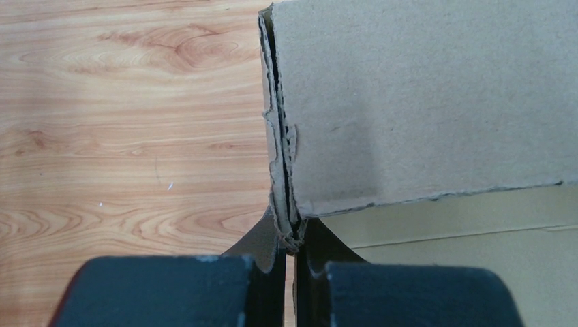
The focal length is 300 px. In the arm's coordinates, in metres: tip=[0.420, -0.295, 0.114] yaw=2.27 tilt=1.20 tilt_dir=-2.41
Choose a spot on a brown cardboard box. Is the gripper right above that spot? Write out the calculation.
Brown cardboard box: pixel (422, 95)
Where the gripper would land: (291, 200)
Gap right in the image ≈ 0.039 m
Gap up in the image ≈ 0.013 m
Image right, in the arm's axes = (cos(yaw), sin(yaw)) = (cos(2.27), sin(2.27)) = (-0.644, 0.765)
Image up, in the arm's axes = (-sin(yaw), cos(yaw)) = (-0.765, -0.644)
Move = gap right × image right + gap up × image up = 0.039 × (-0.644, 0.765) + 0.013 × (-0.765, -0.644) = (-0.035, 0.021) m
Target = tip + move = (0.420, -0.295) + (-0.035, 0.021) = (0.385, -0.274) m
Length of the move = √((-0.035)² + 0.021²) = 0.041 m
Lined up (within 0.02 m)? 0.041 ≥ 0.02, so no
